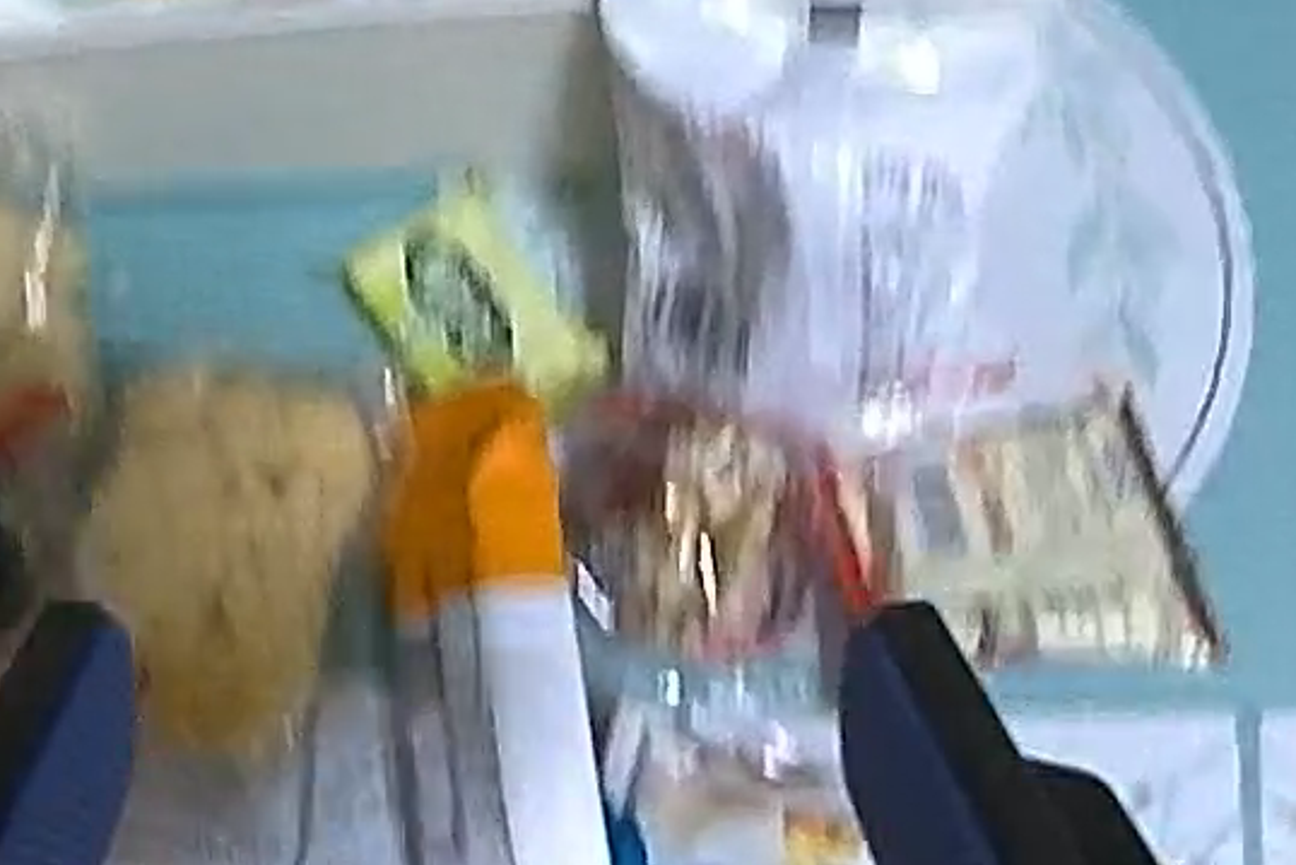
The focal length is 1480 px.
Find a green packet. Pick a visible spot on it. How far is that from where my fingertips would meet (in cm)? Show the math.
Where the fingertips would meet: pixel (497, 649), depth ≈ 12.9 cm
Green packet: pixel (449, 287), depth ≈ 33.1 cm
Forward = object depth - fingertip depth = 33.1 - 12.9 = 20.2 cm
Right of the fingertips ≈ -0.9 cm
Down from the fingertips ≈ -2.6 cm
Straight-line distance = √(forward² + right² + down²) = √(20.2² + (-0.9)² + (-2.6)²) = 20.4 cm
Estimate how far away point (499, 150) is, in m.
0.341
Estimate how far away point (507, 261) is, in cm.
33.3
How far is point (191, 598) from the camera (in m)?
0.291
